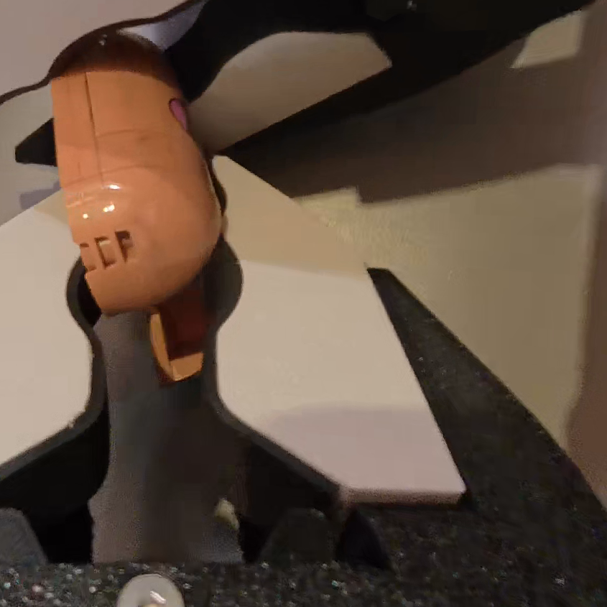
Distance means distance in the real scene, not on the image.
Tell me how far it is between point column 165, row 15 and point column 378, row 170.
Answer: about 7.9 centimetres
Tell me how far it is between point column 497, row 1 and point column 367, row 590.
Answer: about 8.7 centimetres
Tell me how far it is between point column 493, row 580 and point column 127, row 124.
Answer: about 7.3 centimetres
What's the range from the camera to point column 165, row 15?
Answer: about 8.6 centimetres
